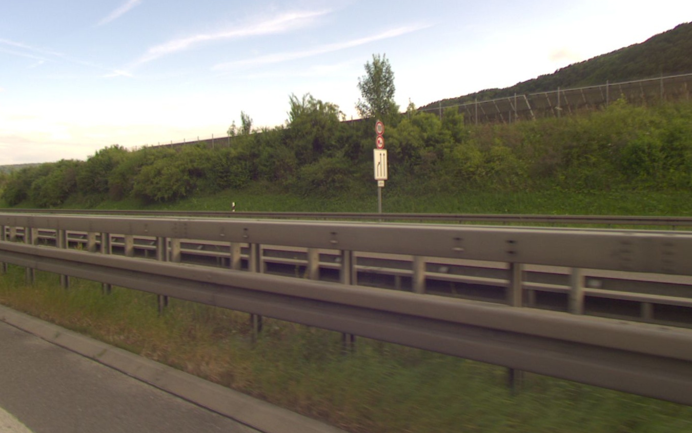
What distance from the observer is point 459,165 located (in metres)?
29.5

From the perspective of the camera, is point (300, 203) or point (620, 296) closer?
point (620, 296)

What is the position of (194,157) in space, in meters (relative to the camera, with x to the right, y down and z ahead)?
(-13.29, -5.01, 44.06)

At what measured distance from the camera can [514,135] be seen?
2914cm

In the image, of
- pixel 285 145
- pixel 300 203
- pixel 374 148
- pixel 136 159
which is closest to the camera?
pixel 374 148

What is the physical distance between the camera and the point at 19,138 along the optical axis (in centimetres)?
1375

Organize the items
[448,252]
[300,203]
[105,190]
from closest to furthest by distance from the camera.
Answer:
[448,252] → [300,203] → [105,190]

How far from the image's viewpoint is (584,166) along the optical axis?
2538cm

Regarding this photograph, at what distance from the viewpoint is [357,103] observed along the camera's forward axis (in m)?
37.9

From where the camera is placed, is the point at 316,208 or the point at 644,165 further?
the point at 316,208

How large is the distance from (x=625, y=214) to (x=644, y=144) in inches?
130

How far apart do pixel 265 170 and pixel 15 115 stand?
80.5 ft

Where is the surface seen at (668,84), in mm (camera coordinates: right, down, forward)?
(17700, -7057, 28909)

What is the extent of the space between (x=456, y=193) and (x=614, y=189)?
763 cm

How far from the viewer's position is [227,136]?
157 feet

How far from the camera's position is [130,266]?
10943mm

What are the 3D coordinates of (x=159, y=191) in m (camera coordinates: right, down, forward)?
(-16.16, -2.10, 43.45)

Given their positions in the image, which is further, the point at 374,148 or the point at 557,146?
the point at 374,148

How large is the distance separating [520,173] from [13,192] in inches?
2746

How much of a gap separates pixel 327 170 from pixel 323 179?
3.08 ft

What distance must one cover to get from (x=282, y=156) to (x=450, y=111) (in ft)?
41.1

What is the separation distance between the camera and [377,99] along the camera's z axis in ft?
121

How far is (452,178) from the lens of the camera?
2947cm
